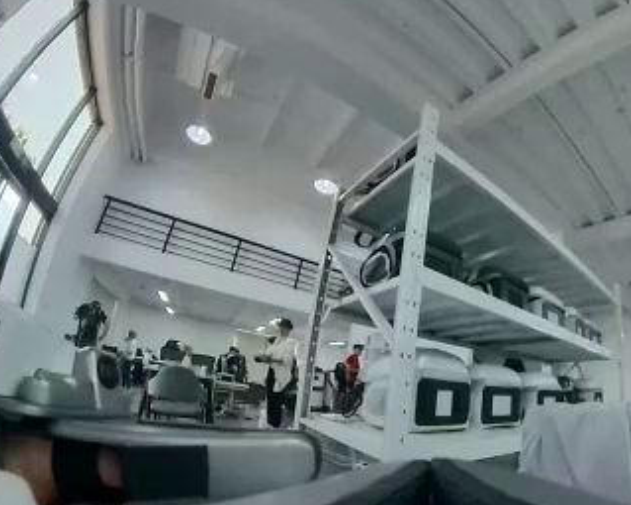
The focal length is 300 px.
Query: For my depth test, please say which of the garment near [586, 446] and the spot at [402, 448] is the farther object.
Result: The more distant is the spot at [402, 448].
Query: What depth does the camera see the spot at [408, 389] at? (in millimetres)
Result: Close to 568 millimetres.
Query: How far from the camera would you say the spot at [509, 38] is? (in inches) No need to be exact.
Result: 49 inches.
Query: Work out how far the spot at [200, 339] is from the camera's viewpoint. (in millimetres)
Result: The depth is 6847 millimetres.
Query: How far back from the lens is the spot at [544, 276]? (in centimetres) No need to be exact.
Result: 135 centimetres from the camera.
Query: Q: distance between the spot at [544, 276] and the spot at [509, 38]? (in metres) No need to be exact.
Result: Just about 1.36 metres.
